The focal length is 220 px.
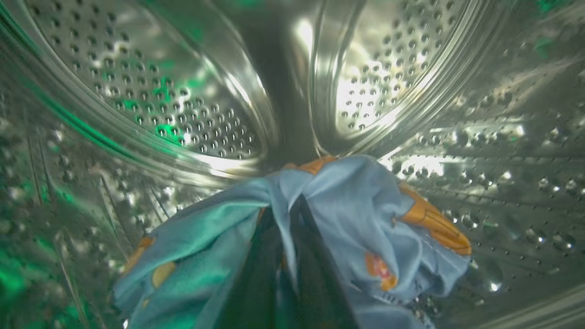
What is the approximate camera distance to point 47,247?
0.570 feet

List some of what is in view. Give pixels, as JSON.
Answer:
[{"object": "drum", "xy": [183, 114]}, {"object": "clothes", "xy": [356, 214]}]
